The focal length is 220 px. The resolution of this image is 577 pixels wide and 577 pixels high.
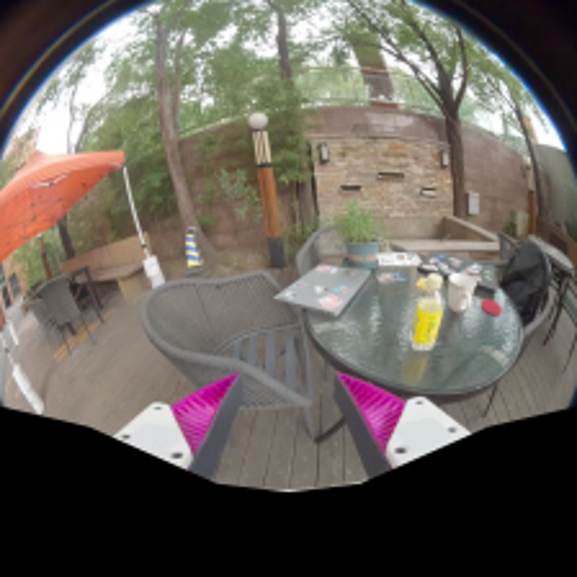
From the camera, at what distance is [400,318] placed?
0.562m

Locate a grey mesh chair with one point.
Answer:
(227, 331)

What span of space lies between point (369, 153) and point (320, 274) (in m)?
3.079

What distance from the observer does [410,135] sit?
261.2 centimetres

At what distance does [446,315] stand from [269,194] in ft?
8.076

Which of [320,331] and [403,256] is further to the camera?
[403,256]

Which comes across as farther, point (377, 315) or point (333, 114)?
point (333, 114)

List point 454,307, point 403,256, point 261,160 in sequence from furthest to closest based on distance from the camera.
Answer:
point 261,160 → point 403,256 → point 454,307

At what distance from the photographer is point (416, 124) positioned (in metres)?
2.496

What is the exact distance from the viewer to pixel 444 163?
2.714 meters

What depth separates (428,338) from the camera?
0.417m

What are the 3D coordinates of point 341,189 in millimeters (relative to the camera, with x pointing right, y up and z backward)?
(786, 1499, -3160)

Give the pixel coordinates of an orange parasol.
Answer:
(57, 194)

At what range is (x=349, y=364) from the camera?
0.441 metres

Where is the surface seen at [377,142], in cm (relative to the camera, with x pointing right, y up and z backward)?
(136.1, 224.7, -277.0)

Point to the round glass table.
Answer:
(413, 349)

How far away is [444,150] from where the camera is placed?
8.557ft

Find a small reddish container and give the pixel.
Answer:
(490, 307)

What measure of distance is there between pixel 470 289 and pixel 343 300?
0.381m

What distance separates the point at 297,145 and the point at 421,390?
312.5 cm

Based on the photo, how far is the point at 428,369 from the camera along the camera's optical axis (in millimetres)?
379
